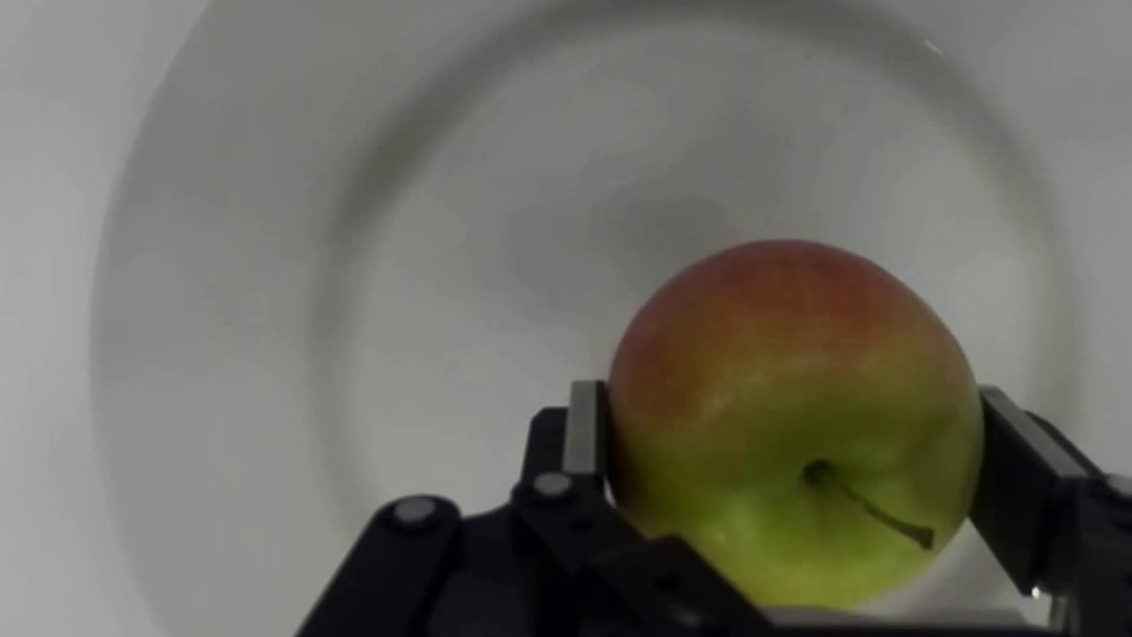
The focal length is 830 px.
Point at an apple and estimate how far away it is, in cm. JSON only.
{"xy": [790, 386], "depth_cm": 13.3}
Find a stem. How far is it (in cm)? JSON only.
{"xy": [880, 513], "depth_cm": 13.9}
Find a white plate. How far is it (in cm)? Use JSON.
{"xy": [205, 313], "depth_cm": 17.6}
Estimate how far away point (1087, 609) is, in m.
0.09
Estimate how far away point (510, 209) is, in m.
0.18
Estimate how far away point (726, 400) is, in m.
0.13
